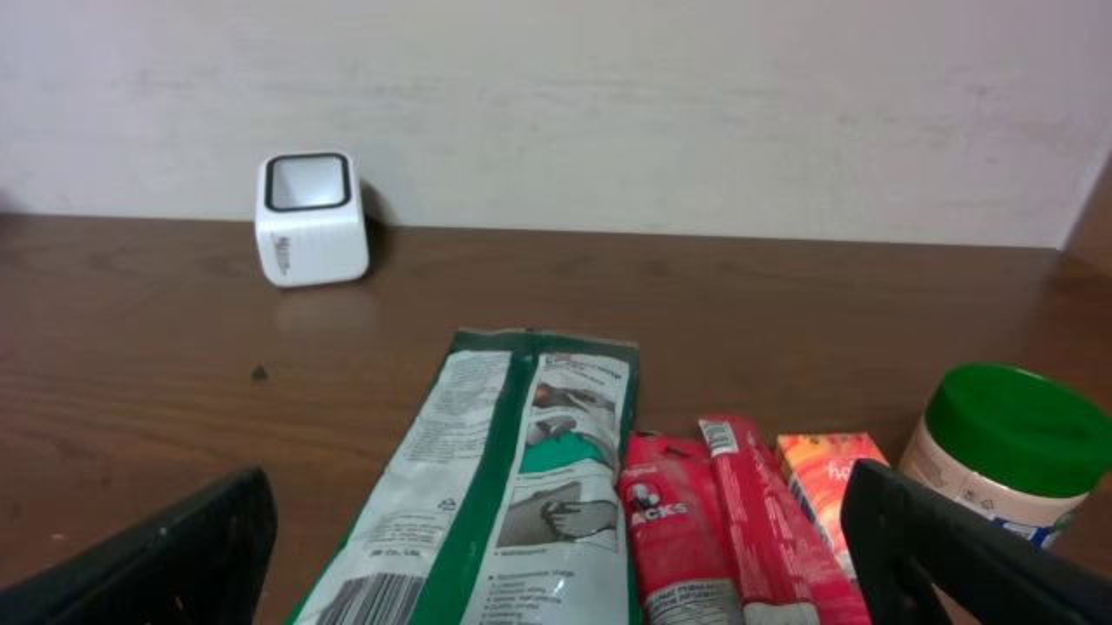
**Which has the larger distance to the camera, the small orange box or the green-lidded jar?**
The small orange box sits farther back.

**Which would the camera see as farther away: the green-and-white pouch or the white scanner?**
The white scanner is farther.

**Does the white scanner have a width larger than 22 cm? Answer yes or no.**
no

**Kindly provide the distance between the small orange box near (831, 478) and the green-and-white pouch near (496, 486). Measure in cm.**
About 17.1 cm.

